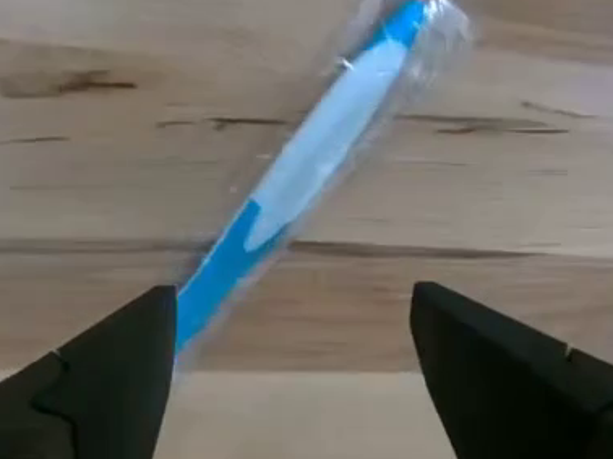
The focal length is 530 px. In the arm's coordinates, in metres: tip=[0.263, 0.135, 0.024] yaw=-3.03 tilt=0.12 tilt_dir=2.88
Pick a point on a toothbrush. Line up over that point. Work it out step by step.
Toothbrush: at (313, 154)
Where the gripper would land: (281, 241)
Gap right in the picture ≈ 0.008 m
Gap up in the picture ≈ 0.022 m
Picture right, in the arm's axes = (cos(yaw), sin(yaw)) = (cos(-3.03), sin(-3.03)) = (-0.994, -0.111)
Picture up, in the arm's axes = (-sin(yaw), cos(yaw)) = (0.111, -0.994)
Move = gap right * picture right + gap up * picture up = 0.008 * (-0.994, -0.111) + 0.022 * (0.111, -0.994) = (-0.006, -0.023) m
New position = tip + move = (0.263, 0.135) + (-0.006, -0.023) = (0.257, 0.112) m
Distance to move = sqrt((-0.006)^2 + (-0.023)^2) = 0.024 m
Lined up to begin with (within 0.02 m)? 0.024 >= 0.02, so no
